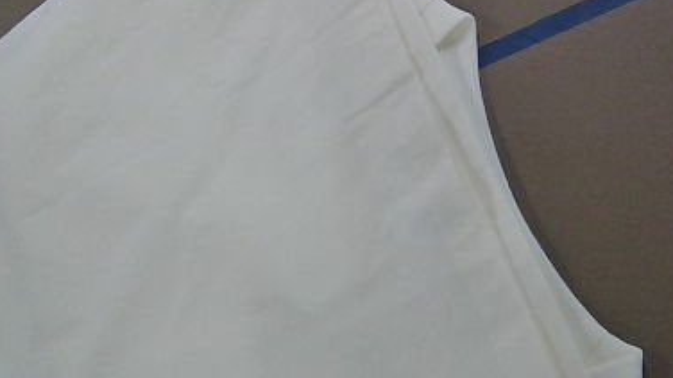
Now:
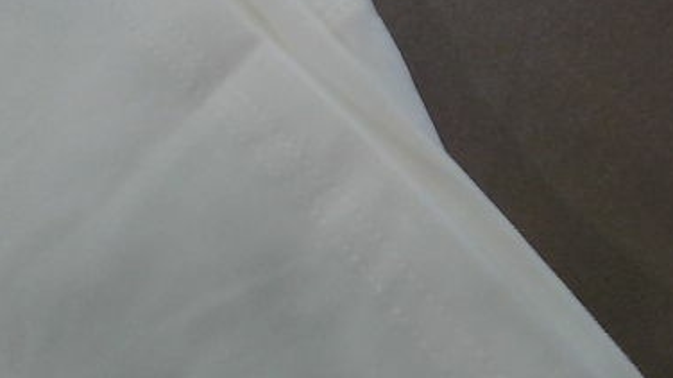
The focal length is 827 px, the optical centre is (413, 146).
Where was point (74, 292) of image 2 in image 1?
out of view
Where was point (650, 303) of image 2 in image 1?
out of view
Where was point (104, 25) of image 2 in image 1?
[487, 366]
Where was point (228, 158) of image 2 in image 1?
out of view
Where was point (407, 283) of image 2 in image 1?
out of view
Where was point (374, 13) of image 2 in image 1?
out of view
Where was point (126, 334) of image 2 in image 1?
out of view
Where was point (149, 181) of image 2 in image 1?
out of view
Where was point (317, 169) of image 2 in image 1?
out of view
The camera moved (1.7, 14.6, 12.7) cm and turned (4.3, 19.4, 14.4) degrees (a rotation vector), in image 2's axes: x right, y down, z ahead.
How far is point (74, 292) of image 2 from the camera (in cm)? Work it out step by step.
In image 1: out of view, so can't triangulate
Depth ≈ 17.9 cm
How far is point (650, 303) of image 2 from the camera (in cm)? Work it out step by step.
In image 1: out of view, so can't triangulate
Depth ≈ 16.1 cm
